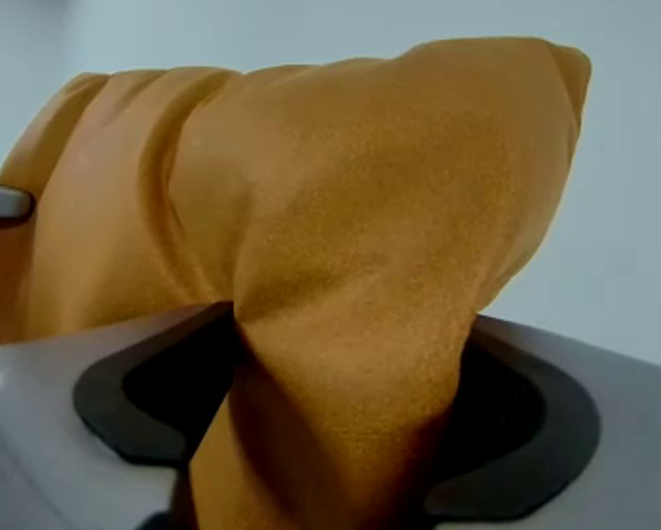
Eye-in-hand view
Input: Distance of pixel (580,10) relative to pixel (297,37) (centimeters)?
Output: 49.3 cm
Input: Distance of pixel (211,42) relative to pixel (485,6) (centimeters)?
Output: 60.8 cm
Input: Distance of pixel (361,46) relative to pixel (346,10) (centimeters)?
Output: 8.0 cm
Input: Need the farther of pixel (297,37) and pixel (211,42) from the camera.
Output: pixel (211,42)
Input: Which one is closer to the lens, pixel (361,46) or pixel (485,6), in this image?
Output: pixel (485,6)
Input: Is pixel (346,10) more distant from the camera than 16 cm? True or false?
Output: true
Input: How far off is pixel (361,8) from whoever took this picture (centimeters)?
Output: 35.7 cm
